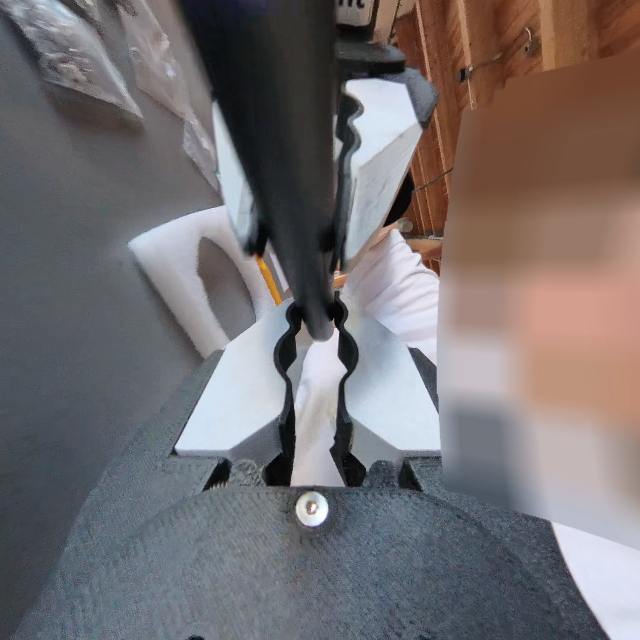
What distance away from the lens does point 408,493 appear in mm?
52

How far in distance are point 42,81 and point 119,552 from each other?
0.164 m

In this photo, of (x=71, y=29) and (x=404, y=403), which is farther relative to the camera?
(x=71, y=29)

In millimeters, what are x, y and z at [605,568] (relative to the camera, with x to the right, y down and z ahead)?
(178, 154, 166)

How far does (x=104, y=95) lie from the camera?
131mm

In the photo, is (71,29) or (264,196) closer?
(264,196)

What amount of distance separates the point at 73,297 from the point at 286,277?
7.8 centimetres

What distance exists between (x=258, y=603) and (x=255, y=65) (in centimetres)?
7.5

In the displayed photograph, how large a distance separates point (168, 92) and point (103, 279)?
0.171m

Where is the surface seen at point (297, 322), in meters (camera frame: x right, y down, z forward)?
(-0.010, 0.001, 0.128)

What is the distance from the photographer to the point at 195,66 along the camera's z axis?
0.891 feet

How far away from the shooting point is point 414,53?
4.951 metres

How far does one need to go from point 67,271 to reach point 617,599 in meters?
0.321

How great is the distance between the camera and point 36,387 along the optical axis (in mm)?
79

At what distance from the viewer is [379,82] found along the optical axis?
0.113m

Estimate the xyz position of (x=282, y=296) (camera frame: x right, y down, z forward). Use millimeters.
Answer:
(-48, -30, 351)

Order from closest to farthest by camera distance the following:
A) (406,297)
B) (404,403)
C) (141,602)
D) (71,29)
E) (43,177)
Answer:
1. (141,602)
2. (404,403)
3. (43,177)
4. (71,29)
5. (406,297)

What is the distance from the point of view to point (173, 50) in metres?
0.232

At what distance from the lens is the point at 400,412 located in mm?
72

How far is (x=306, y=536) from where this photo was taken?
1.84 inches

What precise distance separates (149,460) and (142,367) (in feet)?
0.213

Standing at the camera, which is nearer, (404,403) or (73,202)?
(404,403)

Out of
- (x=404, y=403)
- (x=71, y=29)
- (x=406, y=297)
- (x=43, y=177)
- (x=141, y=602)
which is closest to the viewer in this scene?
(x=141, y=602)
